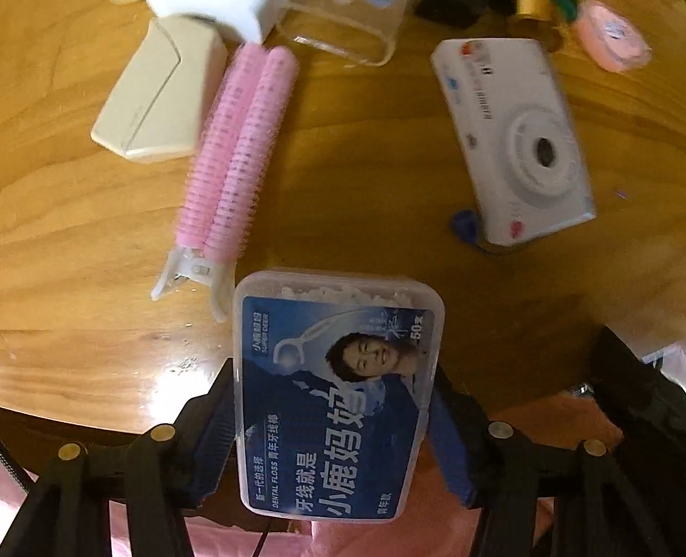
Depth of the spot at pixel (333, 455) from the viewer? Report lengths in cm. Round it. It's 9 cm away.
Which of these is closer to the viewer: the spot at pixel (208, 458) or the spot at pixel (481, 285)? The closer one is the spot at pixel (208, 458).
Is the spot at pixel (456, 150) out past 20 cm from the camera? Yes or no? no
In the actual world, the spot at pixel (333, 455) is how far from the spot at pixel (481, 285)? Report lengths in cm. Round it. Around 9 cm, point to point.
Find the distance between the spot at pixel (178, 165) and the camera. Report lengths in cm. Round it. 12 cm or so.
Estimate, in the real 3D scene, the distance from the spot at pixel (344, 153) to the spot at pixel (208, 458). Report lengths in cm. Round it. Looks like 11 cm.
